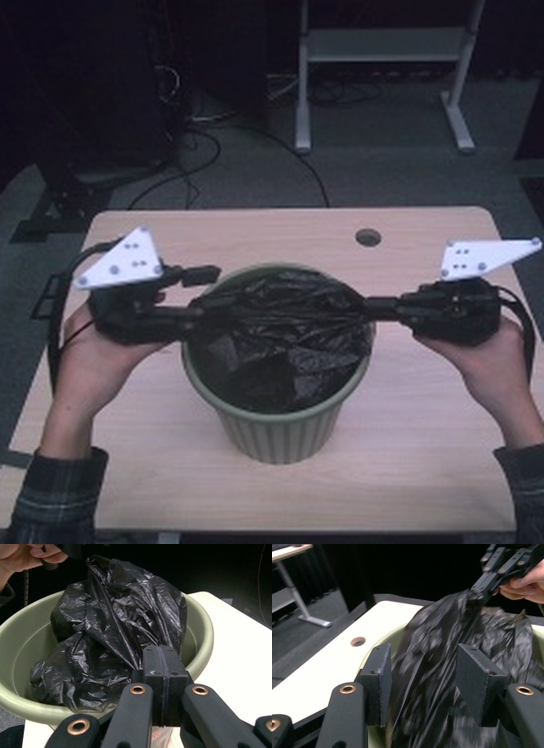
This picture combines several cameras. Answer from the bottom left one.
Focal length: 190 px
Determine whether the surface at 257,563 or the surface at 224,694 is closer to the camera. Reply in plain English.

Comparing the surface at 257,563 and the surface at 224,694, the smaller distance from the camera belongs to the surface at 224,694.

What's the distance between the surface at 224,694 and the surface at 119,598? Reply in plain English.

The distance of the surface at 224,694 from the surface at 119,598 is about 27.4 cm.

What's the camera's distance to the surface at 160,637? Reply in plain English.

From the viewpoint of this photo, the surface at 160,637 is 15.2 cm away.

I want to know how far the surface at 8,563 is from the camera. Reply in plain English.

The depth of the surface at 8,563 is 25.9 cm.

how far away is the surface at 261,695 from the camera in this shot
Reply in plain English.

The distance from the camera to the surface at 261,695 is 33.1 cm.

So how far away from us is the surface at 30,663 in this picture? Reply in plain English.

The distance between the lens and the surface at 30,663 is 21.1 cm.

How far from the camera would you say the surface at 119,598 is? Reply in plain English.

The camera is separated from the surface at 119,598 by 17.9 cm.

